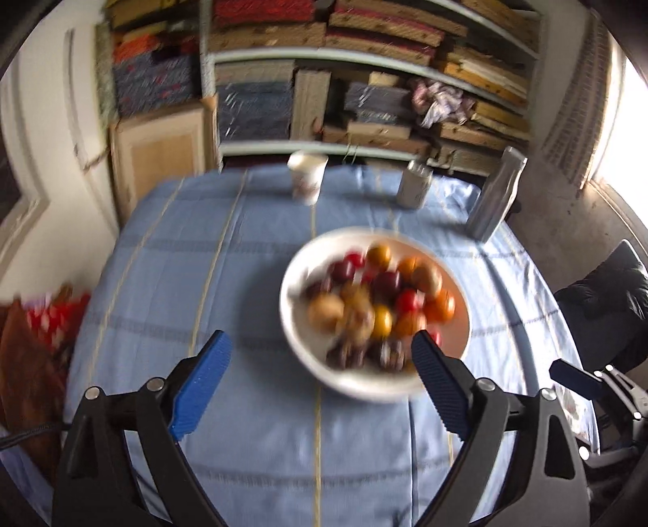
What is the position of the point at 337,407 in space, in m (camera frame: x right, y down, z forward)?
(0.019, 0.154, 0.243)

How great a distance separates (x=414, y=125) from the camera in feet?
3.74

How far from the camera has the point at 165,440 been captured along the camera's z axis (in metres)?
0.04

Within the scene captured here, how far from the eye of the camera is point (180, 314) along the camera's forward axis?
0.977 ft

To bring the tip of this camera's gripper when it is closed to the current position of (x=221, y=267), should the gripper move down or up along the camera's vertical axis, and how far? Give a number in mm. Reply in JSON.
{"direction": "up", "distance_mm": 35}

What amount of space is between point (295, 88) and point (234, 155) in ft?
1.63

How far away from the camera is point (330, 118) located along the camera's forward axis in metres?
1.22

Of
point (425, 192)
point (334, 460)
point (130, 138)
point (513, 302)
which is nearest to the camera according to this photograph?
point (334, 460)

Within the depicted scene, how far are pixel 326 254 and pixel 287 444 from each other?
0.26m

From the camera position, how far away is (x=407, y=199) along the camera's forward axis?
48.7 cm

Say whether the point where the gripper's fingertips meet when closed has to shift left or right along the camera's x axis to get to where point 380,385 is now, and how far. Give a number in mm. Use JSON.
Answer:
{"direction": "right", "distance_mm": 66}

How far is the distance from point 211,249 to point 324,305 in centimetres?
22.1

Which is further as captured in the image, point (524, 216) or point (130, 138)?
point (524, 216)

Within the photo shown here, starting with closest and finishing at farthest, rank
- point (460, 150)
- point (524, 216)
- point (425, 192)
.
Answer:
1. point (425, 192)
2. point (460, 150)
3. point (524, 216)

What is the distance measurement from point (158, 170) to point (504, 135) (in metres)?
1.96

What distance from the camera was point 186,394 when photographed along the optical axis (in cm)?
6.7

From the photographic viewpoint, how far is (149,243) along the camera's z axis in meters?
0.37

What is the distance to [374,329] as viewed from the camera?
0.27 m

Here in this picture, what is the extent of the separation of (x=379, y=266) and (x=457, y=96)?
1.28m

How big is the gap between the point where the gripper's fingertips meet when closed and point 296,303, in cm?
17.9

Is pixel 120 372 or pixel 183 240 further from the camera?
pixel 183 240

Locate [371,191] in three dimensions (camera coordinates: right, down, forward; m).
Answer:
(0.117, -0.172, 0.539)

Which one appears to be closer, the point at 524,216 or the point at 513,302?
the point at 513,302

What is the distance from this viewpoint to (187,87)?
35.52 inches

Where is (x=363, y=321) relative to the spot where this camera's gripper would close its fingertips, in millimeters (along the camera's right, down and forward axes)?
(45, 21, 122)

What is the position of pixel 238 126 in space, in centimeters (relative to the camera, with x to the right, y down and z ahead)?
(-42.8, -73.5, 109.8)

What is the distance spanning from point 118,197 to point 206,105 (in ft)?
2.39
